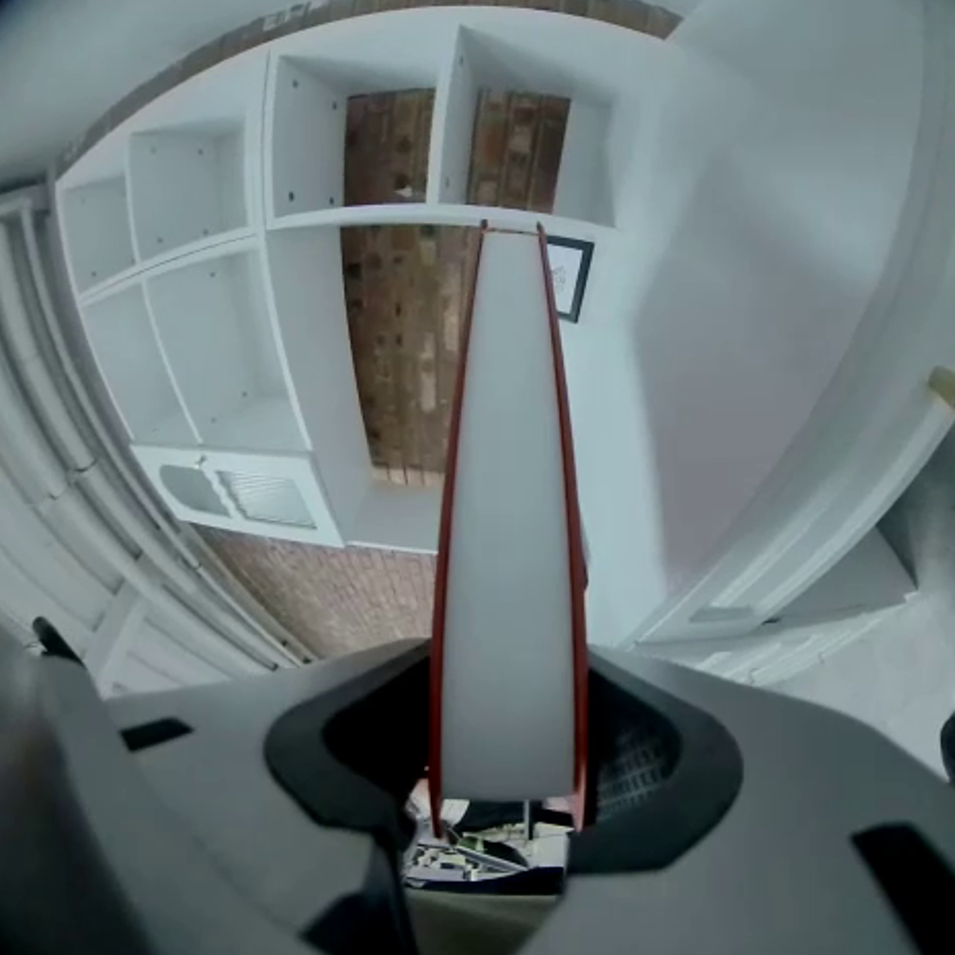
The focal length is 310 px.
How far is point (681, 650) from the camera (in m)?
0.306
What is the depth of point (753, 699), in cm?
5.7
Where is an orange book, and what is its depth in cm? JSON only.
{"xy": [509, 513], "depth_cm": 10.3}
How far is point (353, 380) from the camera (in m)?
0.703
